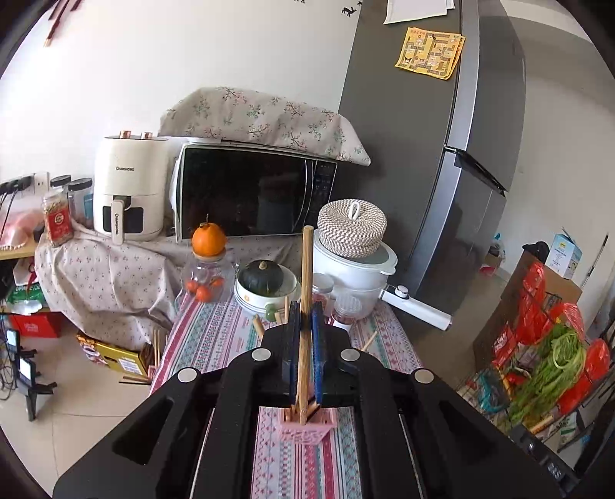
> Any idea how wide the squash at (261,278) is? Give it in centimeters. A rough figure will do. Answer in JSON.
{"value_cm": 10}
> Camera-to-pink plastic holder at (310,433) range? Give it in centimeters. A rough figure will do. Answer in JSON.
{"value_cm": 27}
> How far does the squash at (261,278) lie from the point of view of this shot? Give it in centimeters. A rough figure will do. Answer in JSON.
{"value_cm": 55}
